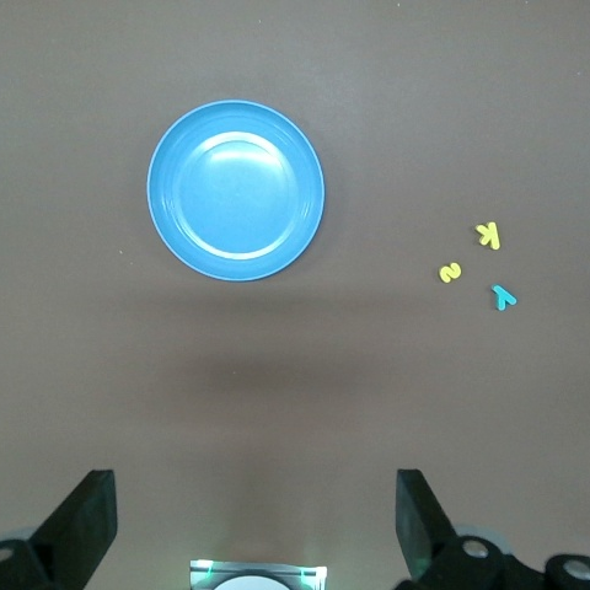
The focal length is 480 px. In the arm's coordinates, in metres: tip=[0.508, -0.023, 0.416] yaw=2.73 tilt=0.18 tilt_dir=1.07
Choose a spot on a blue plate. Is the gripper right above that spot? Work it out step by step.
Blue plate: pixel (236, 192)
Going straight down, the gripper lands at: (284, 263)
Offset right in the picture ≈ -0.055 m
Offset up in the picture ≈ 0.080 m
Picture right, in the arm's axes = (cos(yaw), sin(yaw)) = (cos(2.73), sin(2.73)) = (-0.916, 0.400)
Picture up, in the arm's axes = (-sin(yaw), cos(yaw)) = (-0.400, -0.916)
Move = offset right × picture right + offset up × picture up = -0.055 × (-0.916, 0.400) + 0.080 × (-0.400, -0.916) = (0.018, -0.095) m
Target = tip + move = (0.508, -0.023) + (0.018, -0.095) = (0.526, -0.118) m
Distance to move = √(0.018² + (-0.095)²) = 0.097 m
Lined up (within 0.02 m)? 0.097 ≥ 0.02, so no
